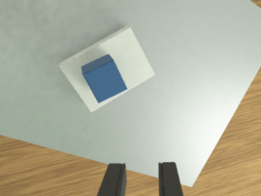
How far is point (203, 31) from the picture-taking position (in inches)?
14.96

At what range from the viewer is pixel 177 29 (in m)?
0.37

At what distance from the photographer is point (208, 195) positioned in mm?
493

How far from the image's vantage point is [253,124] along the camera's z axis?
1.513 ft

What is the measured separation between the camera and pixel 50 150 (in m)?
0.39

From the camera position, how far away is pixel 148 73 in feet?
1.17

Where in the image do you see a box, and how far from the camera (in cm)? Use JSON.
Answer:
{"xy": [123, 57], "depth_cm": 34.2}

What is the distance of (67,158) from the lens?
1.320 ft

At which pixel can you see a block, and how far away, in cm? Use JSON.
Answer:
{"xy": [103, 78], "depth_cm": 29.8}
